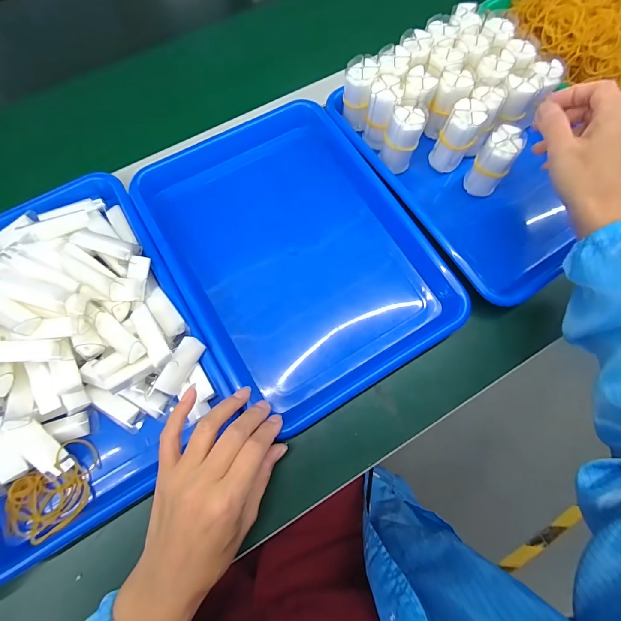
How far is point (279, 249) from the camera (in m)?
0.354
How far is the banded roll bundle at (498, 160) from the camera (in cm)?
36.7
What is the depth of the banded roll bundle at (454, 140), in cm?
38.0
